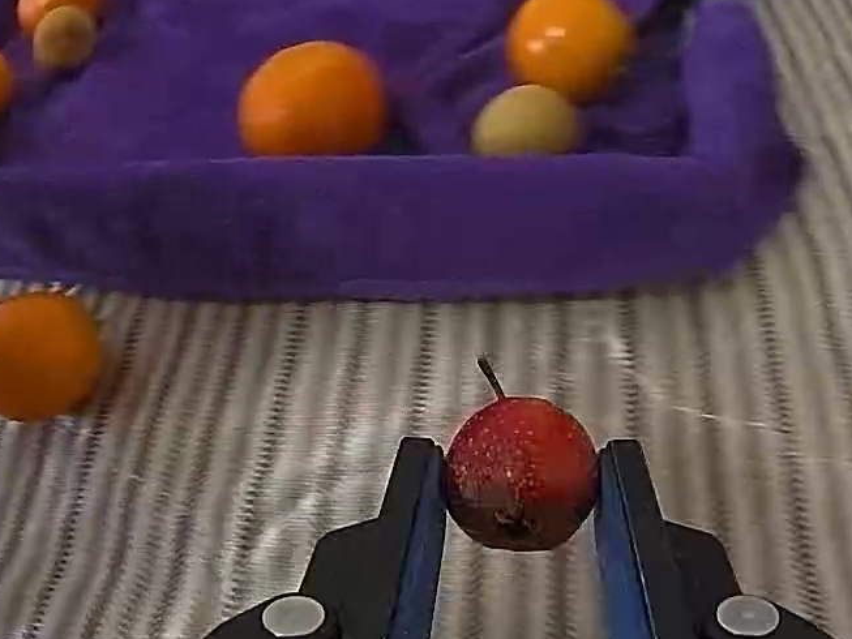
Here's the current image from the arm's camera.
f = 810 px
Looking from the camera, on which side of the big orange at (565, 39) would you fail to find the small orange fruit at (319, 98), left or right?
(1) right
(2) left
(1)
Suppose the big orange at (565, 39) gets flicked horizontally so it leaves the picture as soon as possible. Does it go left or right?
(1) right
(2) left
(1)
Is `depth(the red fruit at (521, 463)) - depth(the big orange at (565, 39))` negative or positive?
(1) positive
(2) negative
(2)
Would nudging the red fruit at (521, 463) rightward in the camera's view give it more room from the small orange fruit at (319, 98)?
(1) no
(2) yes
(2)
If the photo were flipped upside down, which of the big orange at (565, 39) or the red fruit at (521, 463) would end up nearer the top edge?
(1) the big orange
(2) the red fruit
(2)
